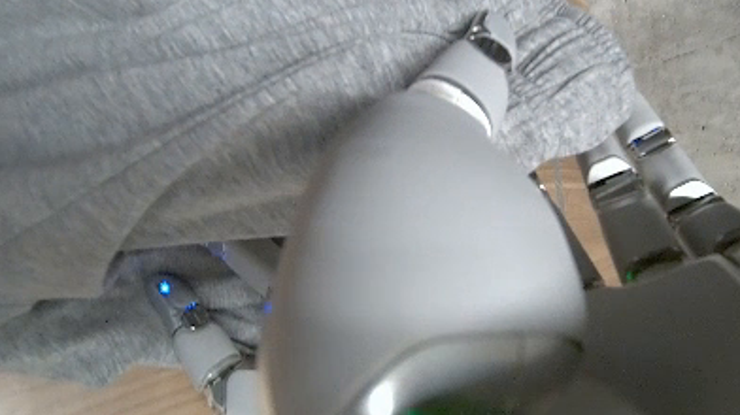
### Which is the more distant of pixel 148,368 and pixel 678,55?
Pixel 678,55.

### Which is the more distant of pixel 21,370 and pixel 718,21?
Pixel 718,21.

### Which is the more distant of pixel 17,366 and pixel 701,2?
Pixel 701,2.

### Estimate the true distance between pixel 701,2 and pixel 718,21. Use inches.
About 1.6 inches.

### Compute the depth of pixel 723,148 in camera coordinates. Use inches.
About 22.9 inches.

